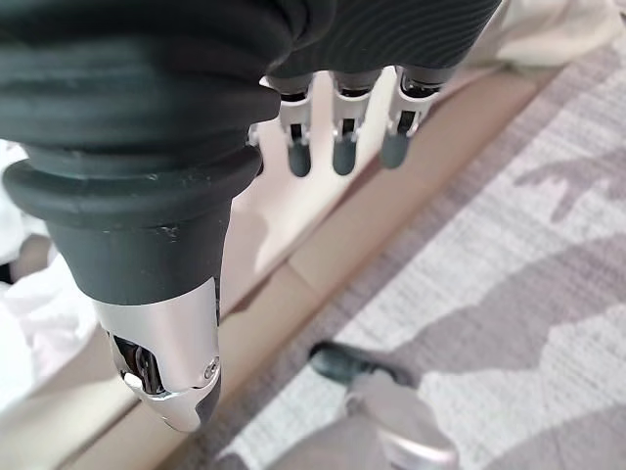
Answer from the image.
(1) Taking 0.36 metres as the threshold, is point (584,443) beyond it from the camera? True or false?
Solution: true
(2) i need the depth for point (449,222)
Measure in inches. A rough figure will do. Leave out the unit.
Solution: 26
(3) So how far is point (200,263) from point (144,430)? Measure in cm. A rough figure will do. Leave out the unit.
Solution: 42
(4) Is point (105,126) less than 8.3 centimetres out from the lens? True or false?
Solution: true
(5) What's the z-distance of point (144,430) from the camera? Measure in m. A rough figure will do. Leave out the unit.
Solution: 0.38
